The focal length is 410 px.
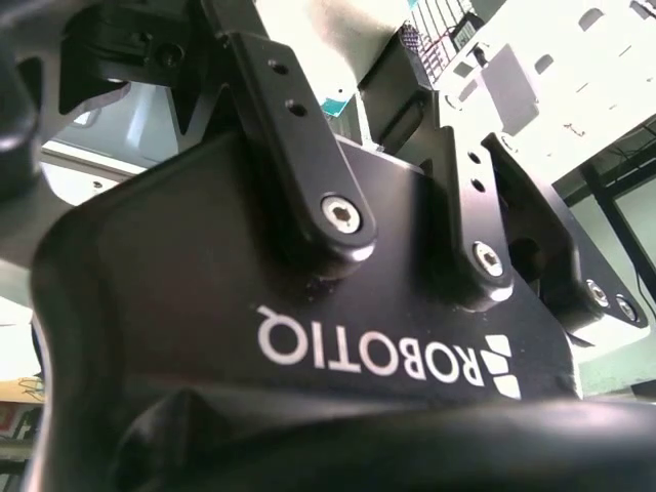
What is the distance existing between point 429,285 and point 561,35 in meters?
0.358

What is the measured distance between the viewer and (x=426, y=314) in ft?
0.267

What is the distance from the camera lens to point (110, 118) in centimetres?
25.3

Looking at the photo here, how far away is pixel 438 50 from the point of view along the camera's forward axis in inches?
8.69

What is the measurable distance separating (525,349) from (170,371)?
2.94 inches

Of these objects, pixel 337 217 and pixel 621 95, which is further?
pixel 621 95

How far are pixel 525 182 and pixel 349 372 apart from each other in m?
0.095

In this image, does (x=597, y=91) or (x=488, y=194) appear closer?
(x=488, y=194)

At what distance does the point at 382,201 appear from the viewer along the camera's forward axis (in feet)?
0.307

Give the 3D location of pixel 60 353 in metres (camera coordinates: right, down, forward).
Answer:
(-0.037, 0.015, 0.056)

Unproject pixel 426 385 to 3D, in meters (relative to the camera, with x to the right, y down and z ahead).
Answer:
(0.018, 0.025, 0.072)

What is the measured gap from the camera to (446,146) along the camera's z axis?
0.111m

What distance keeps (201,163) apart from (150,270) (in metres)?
0.025

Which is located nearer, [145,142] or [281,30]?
[281,30]

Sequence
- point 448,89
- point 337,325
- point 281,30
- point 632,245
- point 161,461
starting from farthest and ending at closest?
point 632,245, point 448,89, point 281,30, point 337,325, point 161,461

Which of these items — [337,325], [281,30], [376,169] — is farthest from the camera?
[281,30]

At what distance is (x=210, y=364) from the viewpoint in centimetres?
5.7

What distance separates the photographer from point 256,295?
0.067 m

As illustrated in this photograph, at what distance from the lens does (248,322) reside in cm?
6.3

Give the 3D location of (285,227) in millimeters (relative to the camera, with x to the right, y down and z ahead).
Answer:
(-7, -3, 72)

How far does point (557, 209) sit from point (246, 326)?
0.105 meters

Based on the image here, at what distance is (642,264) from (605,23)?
1.660m

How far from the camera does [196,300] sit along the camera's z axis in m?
0.062
